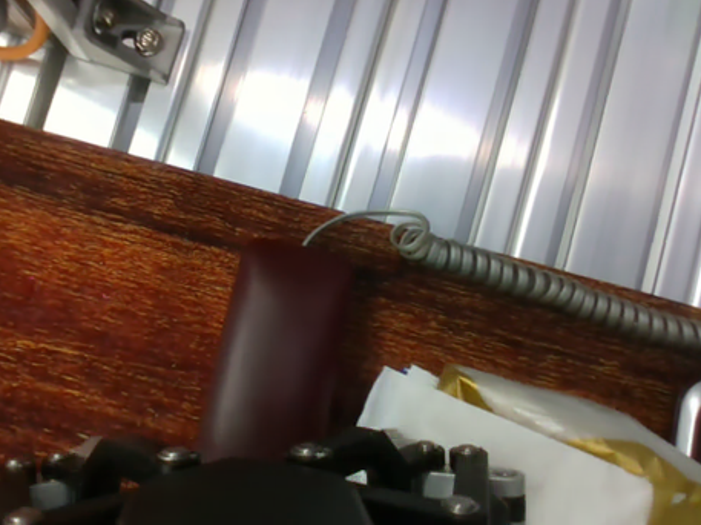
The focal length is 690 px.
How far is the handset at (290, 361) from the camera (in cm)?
27.7
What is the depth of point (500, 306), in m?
0.30
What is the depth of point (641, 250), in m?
0.30
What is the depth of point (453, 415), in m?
0.23
